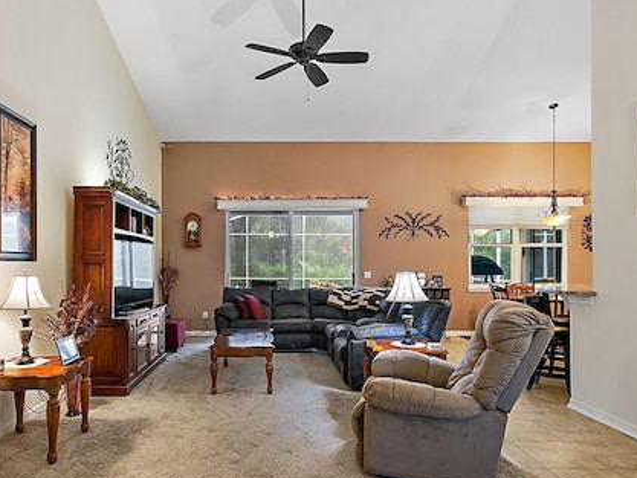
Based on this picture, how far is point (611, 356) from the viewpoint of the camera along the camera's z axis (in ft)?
12.9

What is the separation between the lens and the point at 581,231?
9.13 meters

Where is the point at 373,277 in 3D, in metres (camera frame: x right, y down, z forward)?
(0.96, 0.70, 8.65)

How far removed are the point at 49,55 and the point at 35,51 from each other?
298mm

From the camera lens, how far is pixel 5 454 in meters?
2.85

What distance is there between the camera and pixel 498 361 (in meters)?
2.66

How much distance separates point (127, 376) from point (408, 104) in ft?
19.4

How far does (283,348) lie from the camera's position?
6.56 m

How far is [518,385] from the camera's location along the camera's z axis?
270 cm

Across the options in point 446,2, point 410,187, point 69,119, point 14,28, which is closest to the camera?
point 14,28

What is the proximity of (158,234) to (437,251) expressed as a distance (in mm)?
5018

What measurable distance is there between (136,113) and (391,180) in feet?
14.8

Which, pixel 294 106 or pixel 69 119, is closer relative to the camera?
pixel 69 119

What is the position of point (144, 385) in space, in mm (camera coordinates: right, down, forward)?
(-1813, 1525, 4650)

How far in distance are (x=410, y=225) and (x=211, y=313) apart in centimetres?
393

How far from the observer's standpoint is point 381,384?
2.69m

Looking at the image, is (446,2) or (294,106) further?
(294,106)

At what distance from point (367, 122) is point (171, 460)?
6621 mm

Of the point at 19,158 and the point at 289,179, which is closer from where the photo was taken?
the point at 19,158

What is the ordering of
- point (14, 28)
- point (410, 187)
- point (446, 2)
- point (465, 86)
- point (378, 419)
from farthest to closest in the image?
point (410, 187) → point (465, 86) → point (446, 2) → point (14, 28) → point (378, 419)

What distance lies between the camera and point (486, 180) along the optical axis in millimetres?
8969

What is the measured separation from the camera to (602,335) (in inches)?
160

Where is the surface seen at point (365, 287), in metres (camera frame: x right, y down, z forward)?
(0.76, 0.83, 7.96)
